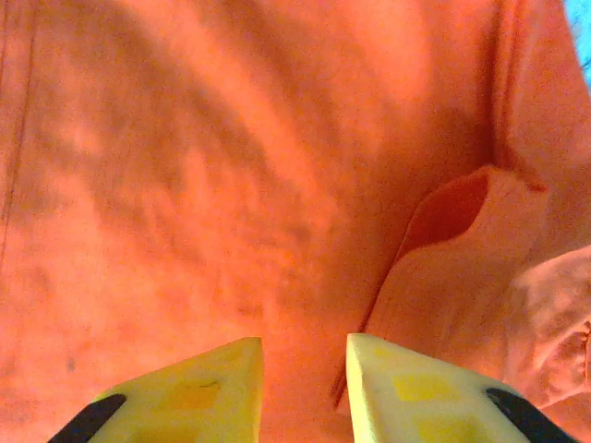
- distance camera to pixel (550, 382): 30.7 cm
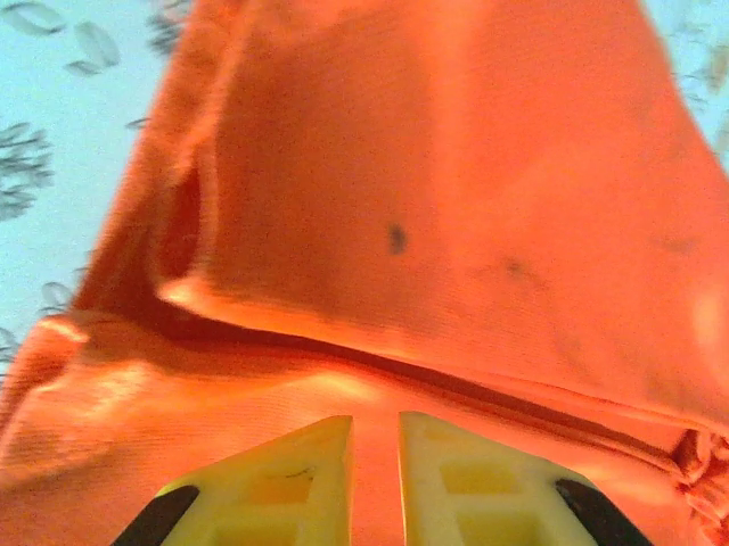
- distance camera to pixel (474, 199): 13.1 cm
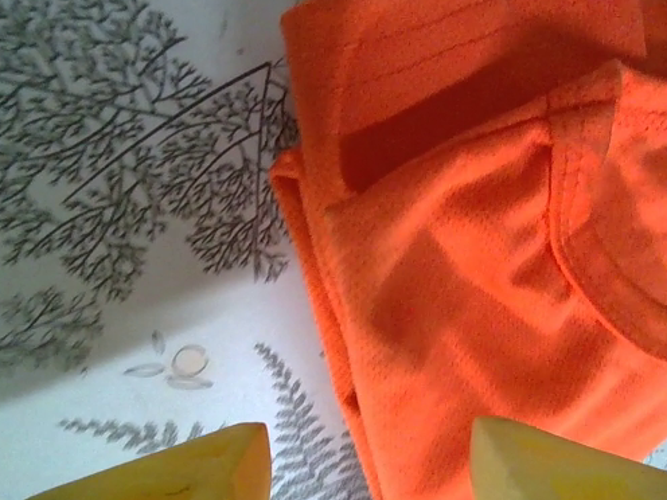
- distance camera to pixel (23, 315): 10.4 cm
